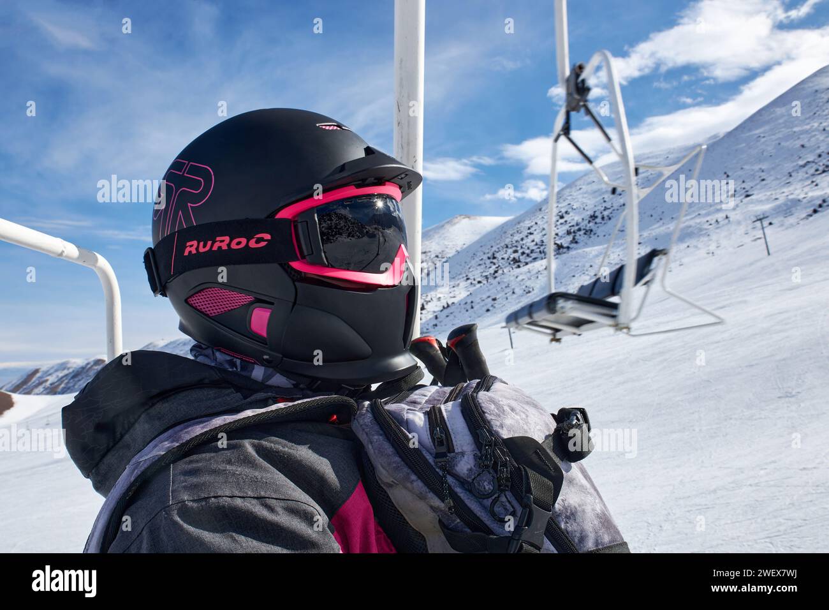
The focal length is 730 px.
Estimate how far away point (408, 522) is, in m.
0.734
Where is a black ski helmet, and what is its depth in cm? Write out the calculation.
Pixel: (289, 252)
Endpoints: (194, 140), (403, 374)
Apparent size = sqrt((403 - 194)^2 + (374 - 140)^2) = 314 px
Actual size ≈ 37.5 cm
Depth = focal length * actual size / apparent size = 730 * 37.5 / 314 = 87.2 cm
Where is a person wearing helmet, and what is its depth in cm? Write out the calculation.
Pixel: (259, 348)
Endpoints: (192, 550), (328, 119)
Apparent size = sqrt((328 - 192)^2 + (550 - 119)^2) = 452 px
Actual size ≈ 52.7 cm
Depth = focal length * actual size / apparent size = 730 * 52.7 / 452 = 85.1 cm
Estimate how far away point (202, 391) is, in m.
0.764
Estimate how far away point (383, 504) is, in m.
0.740
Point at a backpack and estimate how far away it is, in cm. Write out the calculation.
Pixel: (481, 472)
Endpoints: (356, 435), (615, 524)
Apparent size = sqrt((615 - 356)^2 + (524 - 435)^2) = 274 px
Actual size ≈ 27.2 cm
Depth = focal length * actual size / apparent size = 730 * 27.2 / 274 = 72.5 cm
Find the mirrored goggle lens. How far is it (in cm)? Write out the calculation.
Pixel: (361, 232)
Endpoints: (320, 235), (405, 230)
Apparent size = sqrt((405 - 320)^2 + (235 - 230)^2) = 85 px
Actual size ≈ 10.3 cm
Depth = focal length * actual size / apparent size = 730 * 10.3 / 85 = 88.5 cm
